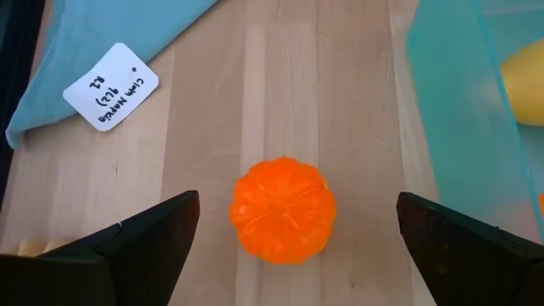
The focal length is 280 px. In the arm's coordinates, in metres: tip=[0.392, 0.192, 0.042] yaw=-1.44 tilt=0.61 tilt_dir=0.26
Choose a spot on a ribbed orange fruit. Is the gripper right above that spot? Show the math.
Ribbed orange fruit: pixel (282, 208)
Where the gripper would land: (300, 205)
Offset right in the picture ≈ -0.007 m
Offset up in the picture ≈ -0.002 m
Picture right, in the arm's axes = (cos(yaw), sin(yaw)) = (cos(-1.44), sin(-1.44)) = (0.130, -0.991)
Picture up, in the arm's axes = (-sin(yaw), cos(yaw)) = (0.991, 0.130)
Move = offset right * picture right + offset up * picture up = -0.007 * (0.130, -0.991) + (-0.002) * (0.991, 0.130) = (-0.003, 0.007) m
Goal = tip + move = (0.392, 0.192) + (-0.003, 0.007) = (0.389, 0.199) m
Length of the move = sqrt((-0.003)^2 + 0.007^2) = 0.008 m
Lined up (within 0.02 m)? 0.008 < 0.02, so yes
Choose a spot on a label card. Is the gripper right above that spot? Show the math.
Label card: pixel (111, 87)
Where the gripper would land: (300, 205)
Offset right in the picture ≈ -0.116 m
Offset up in the picture ≈ 0.075 m
Picture right, in the arm's axes = (cos(yaw), sin(yaw)) = (cos(-1.44), sin(-1.44)) = (0.130, -0.991)
Picture up, in the arm's axes = (-sin(yaw), cos(yaw)) = (0.991, 0.130)
Move = offset right * picture right + offset up * picture up = -0.116 * (0.130, -0.991) + 0.075 * (0.991, 0.130) = (0.059, 0.125) m
Goal = tip + move = (0.392, 0.192) + (0.059, 0.125) = (0.451, 0.317) m
Length of the move = sqrt(0.059^2 + 0.125^2) = 0.138 m
Lined up (within 0.02 m)? 0.138 >= 0.02, so no
